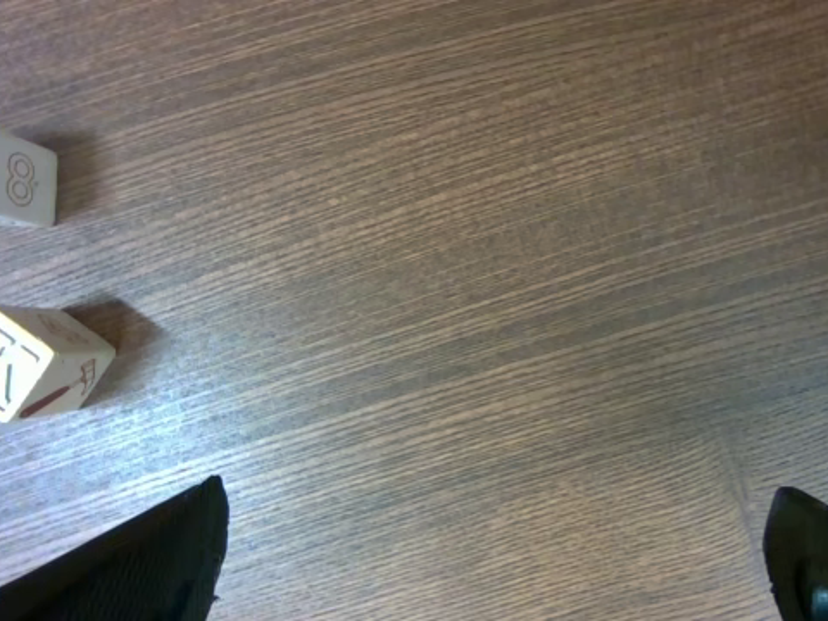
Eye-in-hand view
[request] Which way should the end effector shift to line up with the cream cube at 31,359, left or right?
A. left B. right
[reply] A
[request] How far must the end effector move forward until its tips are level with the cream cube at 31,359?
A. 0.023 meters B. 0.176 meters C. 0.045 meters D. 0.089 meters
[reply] D
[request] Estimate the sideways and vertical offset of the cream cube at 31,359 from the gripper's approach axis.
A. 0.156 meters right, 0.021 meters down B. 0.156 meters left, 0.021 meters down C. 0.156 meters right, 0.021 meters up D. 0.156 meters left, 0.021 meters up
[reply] B
